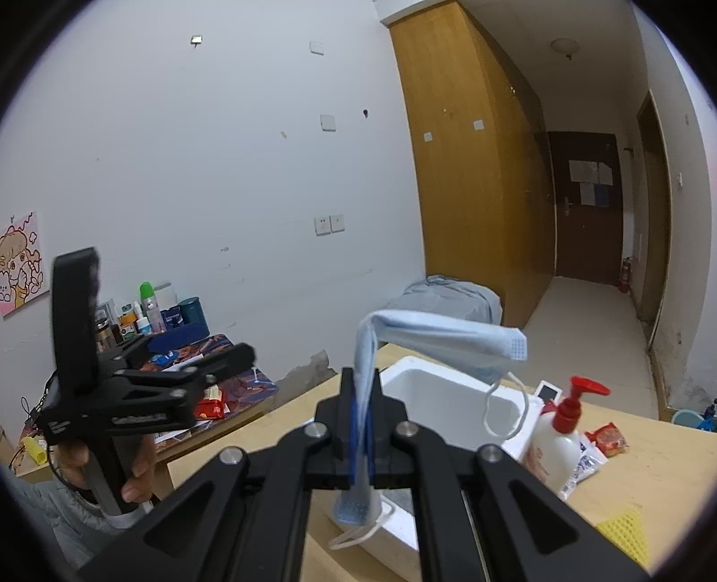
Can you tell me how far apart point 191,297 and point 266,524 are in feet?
3.463

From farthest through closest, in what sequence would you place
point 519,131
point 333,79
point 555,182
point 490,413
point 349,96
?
point 555,182, point 519,131, point 349,96, point 333,79, point 490,413

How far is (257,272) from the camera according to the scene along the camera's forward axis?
1078 millimetres

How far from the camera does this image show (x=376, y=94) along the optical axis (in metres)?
1.302

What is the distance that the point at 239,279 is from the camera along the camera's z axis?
1.029 meters

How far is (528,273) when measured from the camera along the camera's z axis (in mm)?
1897

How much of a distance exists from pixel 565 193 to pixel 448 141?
8.612 feet

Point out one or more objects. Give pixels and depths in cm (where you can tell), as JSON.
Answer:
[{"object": "pale blue face mask", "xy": [429, 329], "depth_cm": 10.5}, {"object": "yellow foam net", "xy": [628, 532]}, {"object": "white foam box", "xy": [453, 405], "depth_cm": 27.4}]

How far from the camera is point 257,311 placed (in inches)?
43.59

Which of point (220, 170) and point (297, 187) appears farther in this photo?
point (297, 187)

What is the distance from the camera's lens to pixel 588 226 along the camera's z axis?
8.514 ft

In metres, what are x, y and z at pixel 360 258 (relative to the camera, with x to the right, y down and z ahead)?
(0.008, -0.249, 1.452)

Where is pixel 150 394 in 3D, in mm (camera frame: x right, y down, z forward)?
(-111, 48, 109)

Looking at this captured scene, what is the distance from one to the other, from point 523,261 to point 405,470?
6.773 feet

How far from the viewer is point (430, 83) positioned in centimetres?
128.0

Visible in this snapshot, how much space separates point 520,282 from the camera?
1.746 meters

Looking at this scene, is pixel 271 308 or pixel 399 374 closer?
pixel 399 374

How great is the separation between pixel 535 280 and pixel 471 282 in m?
1.059
